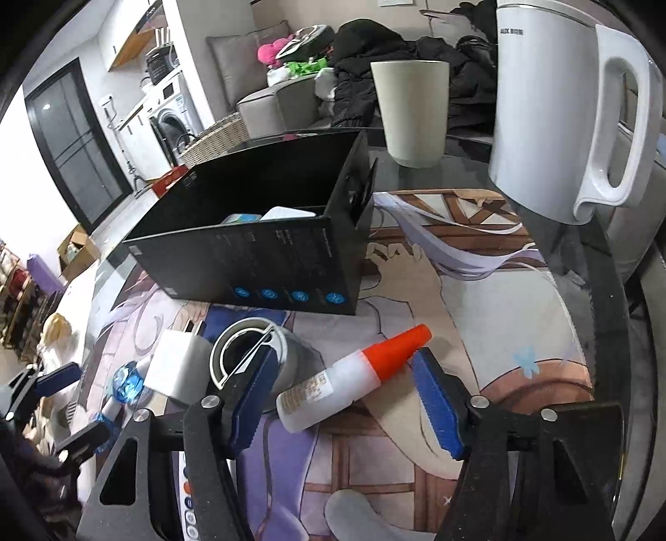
- what is distance between point x=183, y=200 and point x=341, y=138
I need it in centimetres. Number only.
= 15.6
- Between point x=189, y=229 and point x=183, y=200, what's closest to the camera?
= point x=189, y=229
- Point x=248, y=163 or point x=314, y=340: which one is farther away from the camera?
= point x=248, y=163
- Checking: how far is point x=413, y=306 from my camera right now? I need it in centimetres. Number only.
= 15.2
- how far away is point x=502, y=280 from the camera in this shot
I need it in centimetres. Number only.
= 15.1
- What's the z-distance of point x=341, y=138 from the camera? I need it in centimetres. Number only.
= 17.3
- Kindly provide the distance between point x=189, y=229 and point x=502, y=280. I need it in centimetres. Number only.
= 19.6
- What distance separates point x=413, y=306 from point x=248, y=163? I need it in centimetres. Number only.
= 18.6
